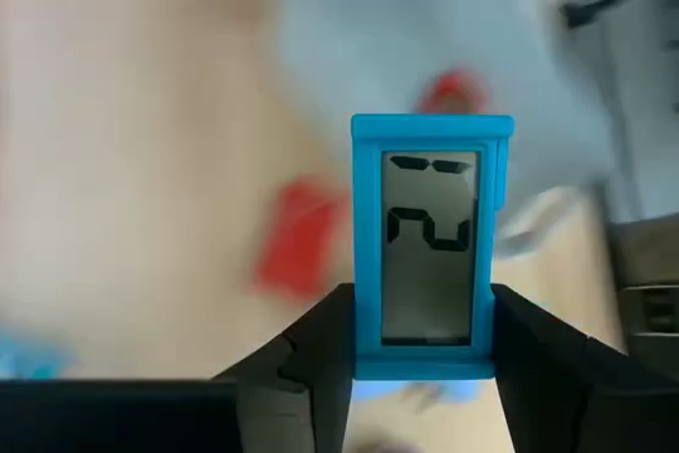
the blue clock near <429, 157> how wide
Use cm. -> approx. 3 cm
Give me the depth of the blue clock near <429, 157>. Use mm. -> approx. 94 mm
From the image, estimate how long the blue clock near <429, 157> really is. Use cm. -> approx. 6 cm
